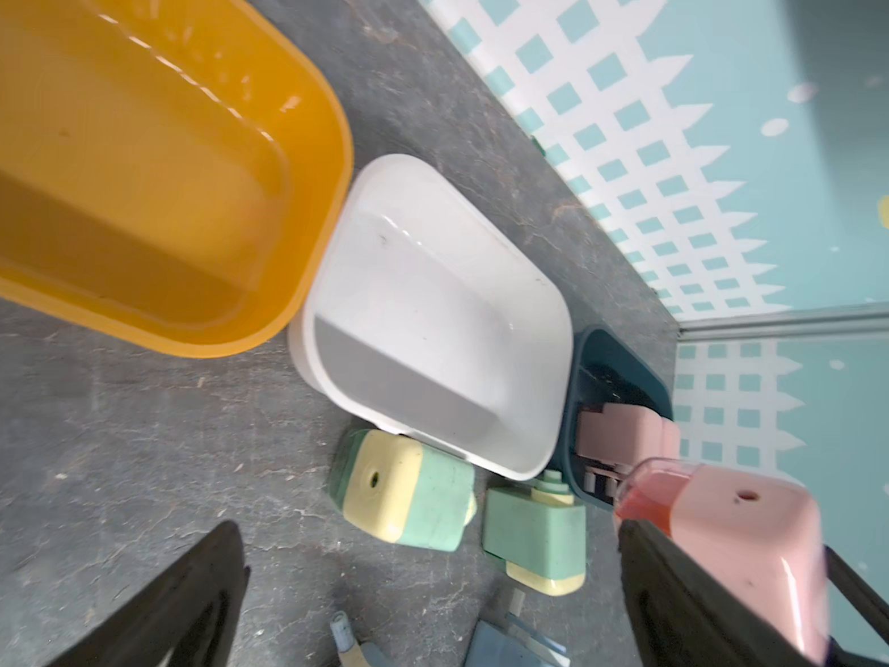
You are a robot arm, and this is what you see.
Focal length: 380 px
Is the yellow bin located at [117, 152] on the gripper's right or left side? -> Left
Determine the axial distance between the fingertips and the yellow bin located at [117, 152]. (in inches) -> Around 6.3 inches
